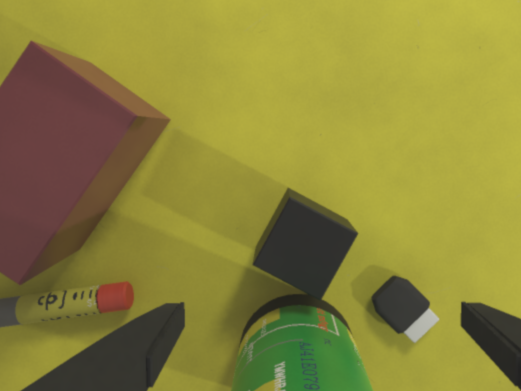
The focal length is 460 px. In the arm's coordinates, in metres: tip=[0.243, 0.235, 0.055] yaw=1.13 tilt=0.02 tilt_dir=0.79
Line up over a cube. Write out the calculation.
Cube: at (304, 244)
Spot straight below the gripper: (308, 253)
Gap right in the image ≈ -0.001 m
Gap up in the image ≈ 0.005 m
Image right, in the arm's axes = (cos(yaw), sin(yaw)) = (cos(1.13), sin(1.13)) = (0.427, 0.904)
Image up, in the arm's axes = (-sin(yaw), cos(yaw)) = (-0.904, 0.427)
Move = gap right × image right + gap up × image up = -0.001 × (0.427, 0.904) + 0.005 × (-0.904, 0.427) = (-0.005, 0.001) m
Goal = tip + move = (0.243, 0.235) + (-0.005, 0.001) = (0.238, 0.236) m
Distance to move = √((-0.005)² + 0.001²) = 0.005 m
Already lined up (within 0.02 m)? 0.005 < 0.02, so yes
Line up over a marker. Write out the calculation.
Marker: at (50, 306)
Spot straight below the gripper: (308, 253)
Gap right in the image ≈ -0.116 m
Gap up in the image ≈ -0.029 m
Image right, in the arm's axes = (cos(yaw), sin(yaw)) = (cos(1.13), sin(1.13)) = (0.427, 0.904)
Image up, in the arm's axes = (-sin(yaw), cos(yaw)) = (-0.904, 0.427)
Move = gap right × image right + gap up × image up = -0.116 × (0.427, 0.904) + (-0.029) × (-0.904, 0.427) = (-0.023, -0.117) m
Goal = tip + move = (0.243, 0.235) + (-0.023, -0.117) = (0.220, 0.118) m
Distance to move = √((-0.023)² + (-0.117)²) = 0.119 m
Already lined up (within 0.02 m)? 0.119 ≥ 0.02, so no
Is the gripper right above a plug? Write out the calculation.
Plug: at (404, 308)
Spot straight below the gripper: (308, 253)
Gap right in the image ≈ 0.048 m
Gap up in the image ≈ -0.033 m
Image right, in the arm's axes = (cos(yaw), sin(yaw)) = (cos(1.13), sin(1.13)) = (0.427, 0.904)
Image up, in the arm's axes = (-sin(yaw), cos(yaw)) = (-0.904, 0.427)
Move = gap right × image right + gap up × image up = 0.048 × (0.427, 0.904) + (-0.033) × (-0.904, 0.427) = (0.050, 0.029) m
Goal = tip + move = (0.243, 0.235) + (0.050, 0.029) = (0.293, 0.264) m
Distance to move = √(0.050² + 0.029²) = 0.058 m
Lined up (within 0.02 m)? 0.058 ≥ 0.02, so no
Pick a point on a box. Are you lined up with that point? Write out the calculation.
Box: at (51, 159)
Spot straight below the gripper: (308, 253)
Gap right in the image ≈ -0.093 m
Gap up in the image ≈ 0.041 m
Image right, in the arm's axes = (cos(yaw), sin(yaw)) = (cos(1.13), sin(1.13)) = (0.427, 0.904)
Image up, in the arm's axes = (-sin(yaw), cos(yaw)) = (-0.904, 0.427)
Move = gap right × image right + gap up × image up = -0.093 × (0.427, 0.904) + 0.041 × (-0.904, 0.427) = (-0.077, -0.067) m
Goal = tip + move = (0.243, 0.235) + (-0.077, -0.067) = (0.166, 0.168) m
Distance to move = √((-0.077)² + (-0.067)²) = 0.102 m
Lined up (within 0.02 m)? 0.102 ≥ 0.02, so no
